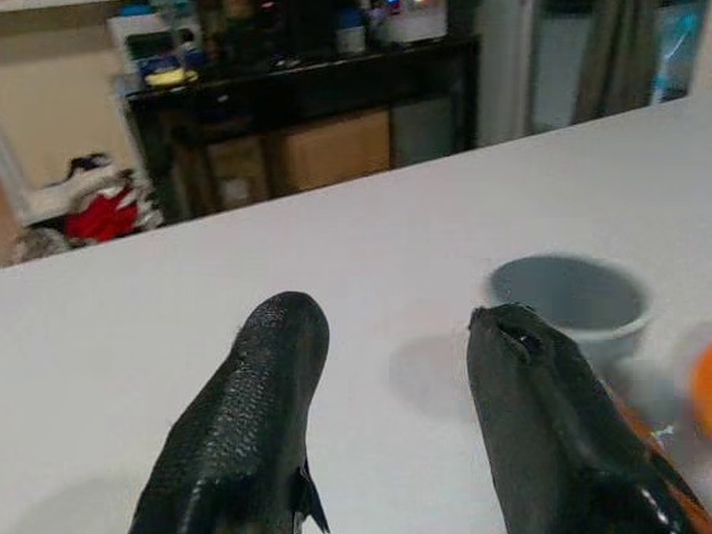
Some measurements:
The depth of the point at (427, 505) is 255 millimetres.
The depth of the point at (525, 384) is 73 millimetres.
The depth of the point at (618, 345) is 238 millimetres.
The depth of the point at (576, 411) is 64 millimetres.
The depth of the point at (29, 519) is 271 millimetres.
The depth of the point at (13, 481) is 295 millimetres.
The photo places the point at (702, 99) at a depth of 909 millimetres.
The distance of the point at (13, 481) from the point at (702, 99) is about 1090 millimetres.
